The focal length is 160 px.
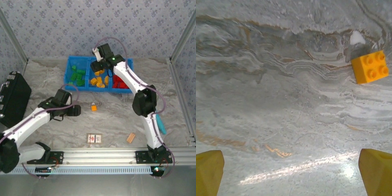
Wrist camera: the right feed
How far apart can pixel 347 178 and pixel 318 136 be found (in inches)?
2.69

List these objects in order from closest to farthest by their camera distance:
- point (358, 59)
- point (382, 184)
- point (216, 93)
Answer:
point (382, 184) < point (216, 93) < point (358, 59)

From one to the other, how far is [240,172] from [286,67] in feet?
0.414

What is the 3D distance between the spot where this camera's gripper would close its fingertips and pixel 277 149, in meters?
0.092

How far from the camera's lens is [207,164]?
0.248ft

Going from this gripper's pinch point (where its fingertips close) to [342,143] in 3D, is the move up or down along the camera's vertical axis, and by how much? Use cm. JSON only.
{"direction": "down", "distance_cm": 2.1}

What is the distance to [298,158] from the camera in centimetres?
18.6

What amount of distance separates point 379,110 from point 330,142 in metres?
0.078

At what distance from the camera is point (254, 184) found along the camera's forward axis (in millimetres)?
174

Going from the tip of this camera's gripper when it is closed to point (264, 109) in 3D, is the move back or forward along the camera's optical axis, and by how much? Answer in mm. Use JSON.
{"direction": "forward", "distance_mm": 84}

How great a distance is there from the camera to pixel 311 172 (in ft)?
0.623

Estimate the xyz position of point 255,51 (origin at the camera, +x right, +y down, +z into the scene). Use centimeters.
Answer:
(-4.2, -5.1, 17.4)

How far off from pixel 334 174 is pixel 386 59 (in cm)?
16.3

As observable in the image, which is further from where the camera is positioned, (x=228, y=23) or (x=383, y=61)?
(x=383, y=61)

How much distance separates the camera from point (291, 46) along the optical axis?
0.183m

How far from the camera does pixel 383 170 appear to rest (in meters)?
0.071

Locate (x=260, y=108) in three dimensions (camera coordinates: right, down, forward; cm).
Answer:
(-3.7, 1.2, 17.5)

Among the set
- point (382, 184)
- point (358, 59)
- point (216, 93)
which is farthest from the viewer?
point (358, 59)

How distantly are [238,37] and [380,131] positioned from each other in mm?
209

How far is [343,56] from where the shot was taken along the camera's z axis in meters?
0.199

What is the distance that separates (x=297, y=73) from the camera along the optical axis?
185 millimetres

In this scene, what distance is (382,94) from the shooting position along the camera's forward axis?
0.213 m

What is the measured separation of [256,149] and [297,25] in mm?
148

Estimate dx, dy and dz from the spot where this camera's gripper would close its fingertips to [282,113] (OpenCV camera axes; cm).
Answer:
(-1.1, -1.7, 8.9)

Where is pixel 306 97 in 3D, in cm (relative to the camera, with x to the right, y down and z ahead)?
(1.4, -0.1, 18.8)

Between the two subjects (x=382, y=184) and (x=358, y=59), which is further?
(x=358, y=59)

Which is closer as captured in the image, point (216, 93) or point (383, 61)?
point (216, 93)
